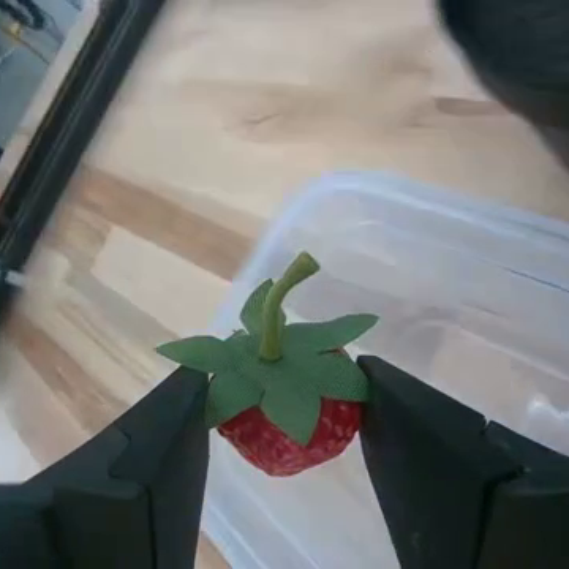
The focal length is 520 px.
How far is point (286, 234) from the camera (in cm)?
18.1
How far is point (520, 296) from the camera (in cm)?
20.4
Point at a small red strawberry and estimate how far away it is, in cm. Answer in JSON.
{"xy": [290, 386], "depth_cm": 9.6}
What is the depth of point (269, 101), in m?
0.338
